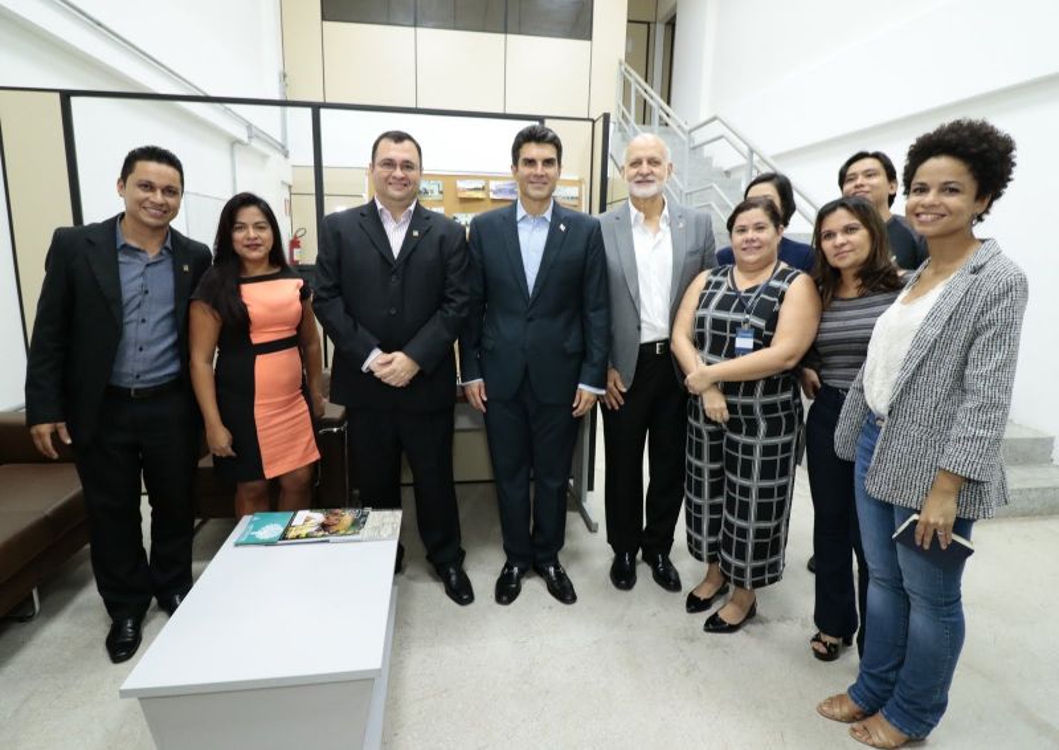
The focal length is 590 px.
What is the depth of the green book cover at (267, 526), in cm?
192.1
